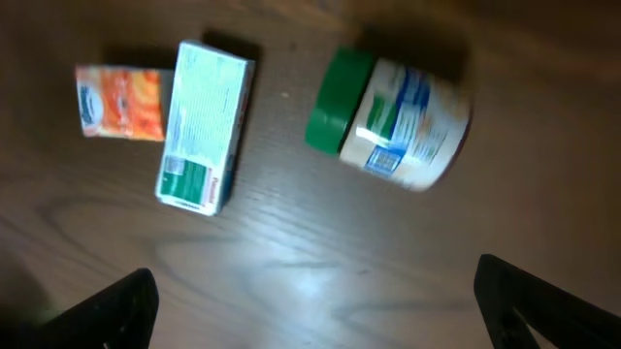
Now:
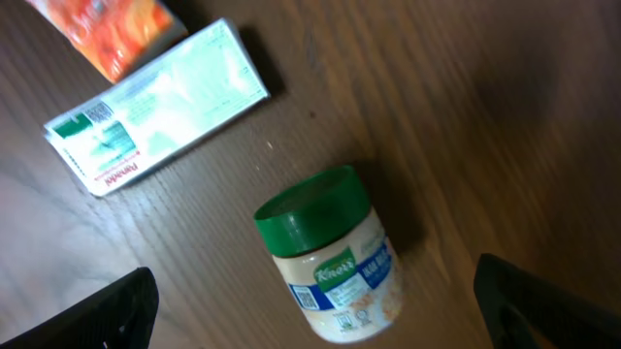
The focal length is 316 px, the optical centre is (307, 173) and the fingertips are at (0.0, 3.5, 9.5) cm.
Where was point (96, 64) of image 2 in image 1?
[147, 137]
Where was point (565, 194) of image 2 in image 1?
out of view
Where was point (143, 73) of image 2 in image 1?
[172, 119]
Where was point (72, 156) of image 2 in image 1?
[182, 201]
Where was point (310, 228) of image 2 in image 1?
[336, 107]
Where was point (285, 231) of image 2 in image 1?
[326, 128]
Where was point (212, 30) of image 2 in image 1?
[181, 55]
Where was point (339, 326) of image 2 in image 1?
[424, 161]
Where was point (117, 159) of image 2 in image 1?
[203, 183]
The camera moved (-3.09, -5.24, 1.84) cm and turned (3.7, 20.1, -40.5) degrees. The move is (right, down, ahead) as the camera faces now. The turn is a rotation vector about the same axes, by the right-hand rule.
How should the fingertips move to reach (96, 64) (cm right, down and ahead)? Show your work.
In image 1: (147, 137)
Lens distortion: small
Corrected for the turn = (147, 137) rotated by (-3.7, -20.1, 40.5) degrees = (64, -11)
Parallax in y = -11 - 64 = -75 px
Pixels from centre = -11 - 173 = -184 px
Depth = (focal length × move down - pixels from centre × move ahead) / parallax = (316 × (-5.24) - (-184) × 1.84) / (-75) = (-1655.84 - (-338.56)) / (-75) = -1317.28 / (-75) = 17.6 cm
Right of the camera ≈ -11.9 cm
Down from the camera ≈ -6.1 cm
Offset = (right, down, depth) - fingertips = (-11.9, -6.1, 17.6) - (0.0, 3.5, 9.5) = (-11.9, -9.6, 8.1) cm
Would the fingertips close on that exact spot? no
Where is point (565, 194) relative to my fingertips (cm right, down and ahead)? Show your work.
In image 1: out of view, so can't triangulate
Depth by eye ≈ 23.5 cm
Right of the camera ≈ 19.4 cm
Down from the camera ≈ 1.6 cm
Offset = (right, down, depth) - fingertips = (19.4, 1.6, 23.5) - (0.0, 3.5, 9.5) = (19.4, -1.9, 14.0) cm
Would the fingertips close on that exact spot? no
